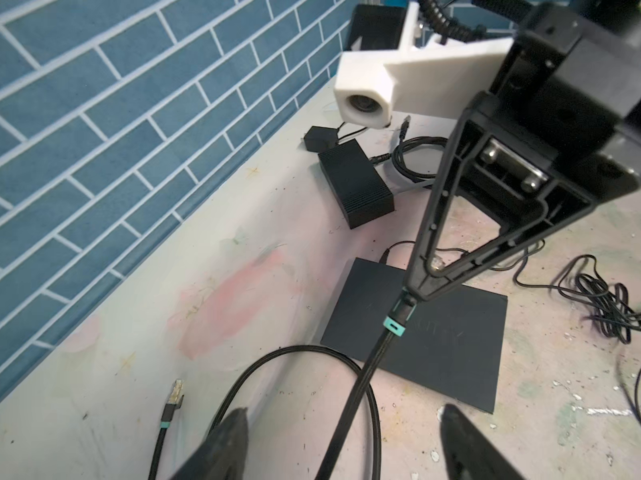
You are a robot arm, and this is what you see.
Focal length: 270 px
[request] Annotating this image, I draw a line starting at the network switch at pixel x=446, y=365 and ending at the gripper. Does it head right or left?
[reply] Left.
[request] If the camera swivels sideways, in which direction, right or left, is the network switch at pixel x=446, y=365 lost before it is ever centred?
[reply] Left.
[request] If a radar at the camera scanned the scene, which of the Ethernet plug at pixel x=400, y=316 or the ribbed power brick at pixel x=356, y=183 would give the shorter echo delay?
[reply] The Ethernet plug.
[request] A robot must reject the incorrect claim about distance to the camera. Which does it reject: the ribbed power brick at pixel x=356, y=183 is nearer or the network switch at pixel x=446, y=365 is nearer?
[reply] The ribbed power brick is nearer.
